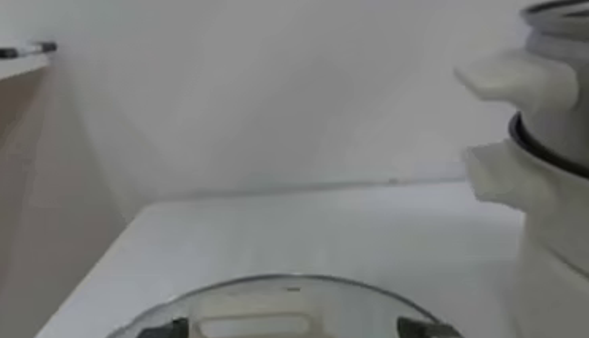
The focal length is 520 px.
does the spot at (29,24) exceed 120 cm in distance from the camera no
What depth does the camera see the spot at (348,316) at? Approximately 40.4 cm.
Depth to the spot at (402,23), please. Roughly 61.9 cm.
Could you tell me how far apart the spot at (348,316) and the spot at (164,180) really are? The distance is about 37.5 cm.
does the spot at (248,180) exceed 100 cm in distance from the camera no
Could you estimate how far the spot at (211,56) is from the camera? I'd say 64.3 cm.
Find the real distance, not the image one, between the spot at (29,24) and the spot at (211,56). ~23.4 cm
